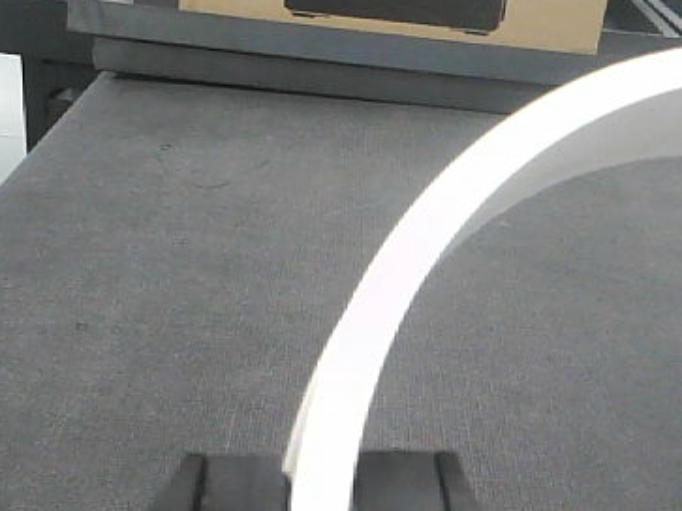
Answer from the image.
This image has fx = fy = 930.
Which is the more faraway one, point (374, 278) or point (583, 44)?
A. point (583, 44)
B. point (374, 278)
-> A. point (583, 44)
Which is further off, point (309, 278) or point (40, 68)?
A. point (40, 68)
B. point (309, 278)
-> A. point (40, 68)
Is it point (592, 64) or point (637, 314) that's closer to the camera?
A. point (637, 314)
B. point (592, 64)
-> A. point (637, 314)
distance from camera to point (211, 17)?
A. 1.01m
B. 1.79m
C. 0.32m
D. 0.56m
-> A. 1.01m
